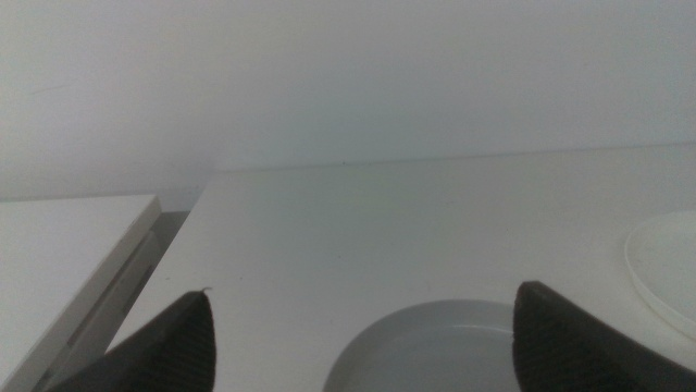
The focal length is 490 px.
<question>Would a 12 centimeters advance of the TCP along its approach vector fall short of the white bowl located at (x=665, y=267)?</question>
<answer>Yes</answer>
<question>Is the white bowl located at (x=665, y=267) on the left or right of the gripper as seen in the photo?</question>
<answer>Hmm, right.</answer>
